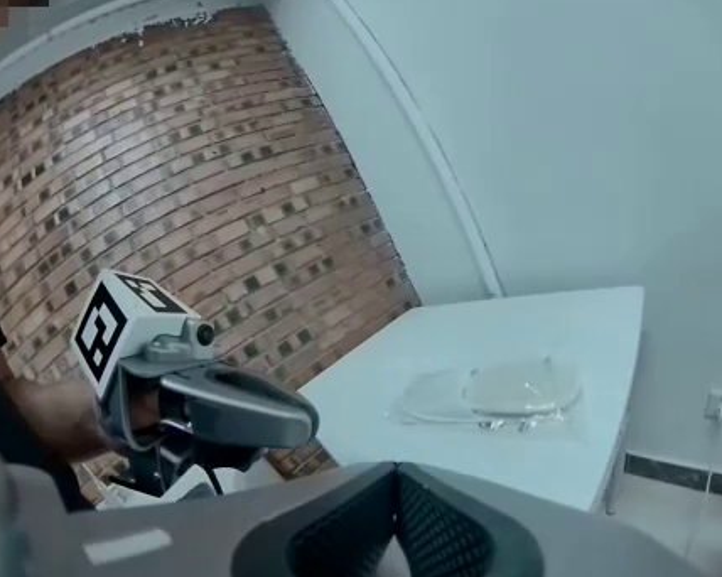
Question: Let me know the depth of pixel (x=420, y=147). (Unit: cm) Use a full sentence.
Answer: Pixel (x=420, y=147) is at a depth of 77.7 centimeters.

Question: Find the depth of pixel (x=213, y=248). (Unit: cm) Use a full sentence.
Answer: The camera is separated from pixel (x=213, y=248) by 81.7 centimeters.

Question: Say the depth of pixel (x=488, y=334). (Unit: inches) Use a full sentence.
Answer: From where the picture was taken, pixel (x=488, y=334) is about 20.3 inches away.

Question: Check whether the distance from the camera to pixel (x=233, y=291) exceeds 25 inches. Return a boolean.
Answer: true

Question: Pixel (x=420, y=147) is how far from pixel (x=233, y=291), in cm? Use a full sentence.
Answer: The estimated distance from pixel (x=420, y=147) to pixel (x=233, y=291) is 75.5 centimeters.

